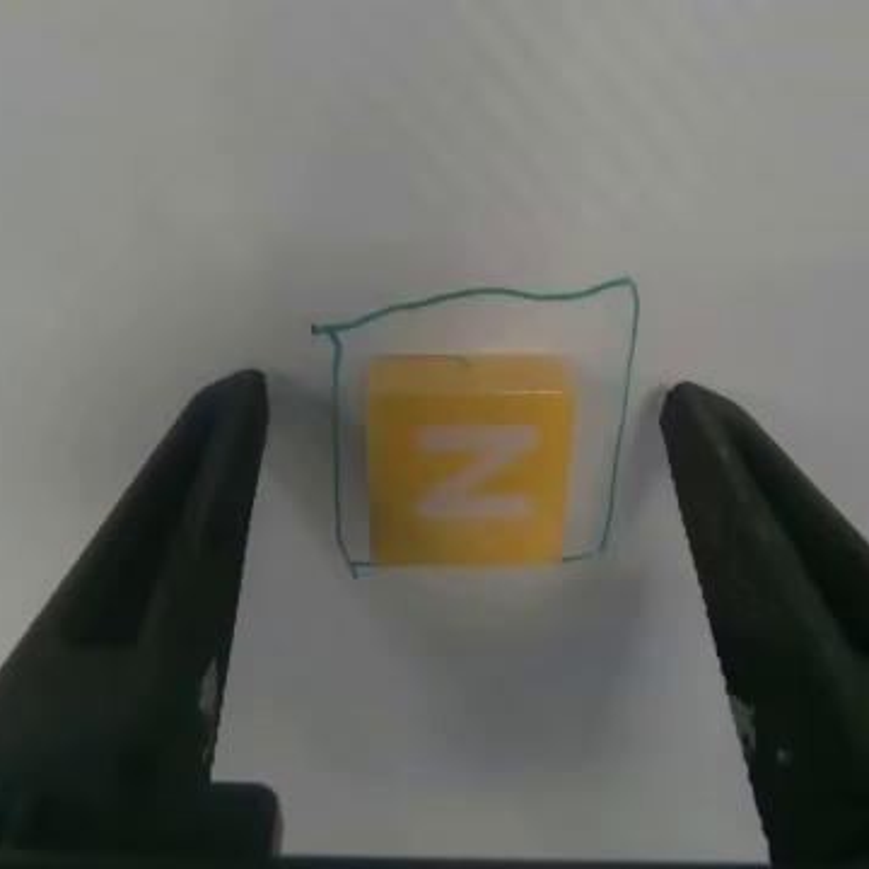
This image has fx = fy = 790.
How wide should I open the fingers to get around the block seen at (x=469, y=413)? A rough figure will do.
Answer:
3 cm
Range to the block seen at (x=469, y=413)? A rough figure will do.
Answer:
12 cm
